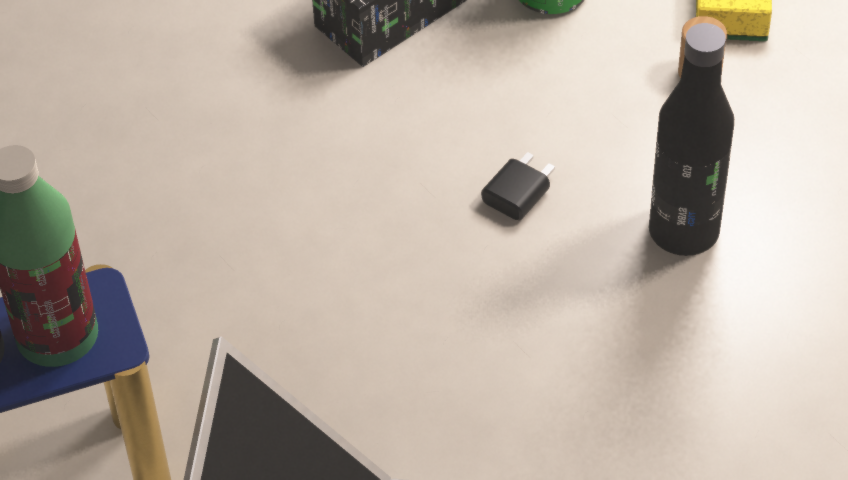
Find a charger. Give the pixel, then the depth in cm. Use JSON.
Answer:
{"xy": [517, 187], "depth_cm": 184.5}

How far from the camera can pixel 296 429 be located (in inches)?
62.90

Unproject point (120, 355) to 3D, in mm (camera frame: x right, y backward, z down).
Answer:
(-215, -1551, 82)

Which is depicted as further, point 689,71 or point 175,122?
point 175,122

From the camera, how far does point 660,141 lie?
1738 mm

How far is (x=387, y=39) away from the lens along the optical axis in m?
1.961

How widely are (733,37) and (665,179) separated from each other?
26.2 centimetres

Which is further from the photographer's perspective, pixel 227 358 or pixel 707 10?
pixel 707 10

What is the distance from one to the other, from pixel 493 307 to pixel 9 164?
0.508 meters

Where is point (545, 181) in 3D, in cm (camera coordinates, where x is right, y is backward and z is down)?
(10.3, -185.2, -4.9)

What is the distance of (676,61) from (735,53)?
2.13 inches

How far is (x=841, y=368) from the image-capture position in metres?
1.747

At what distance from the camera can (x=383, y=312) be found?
70.57 inches

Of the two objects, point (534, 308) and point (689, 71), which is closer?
point (689, 71)

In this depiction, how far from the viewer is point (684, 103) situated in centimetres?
169.8

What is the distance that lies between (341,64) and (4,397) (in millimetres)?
555

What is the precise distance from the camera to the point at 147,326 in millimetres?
1789

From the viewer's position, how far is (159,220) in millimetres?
1858
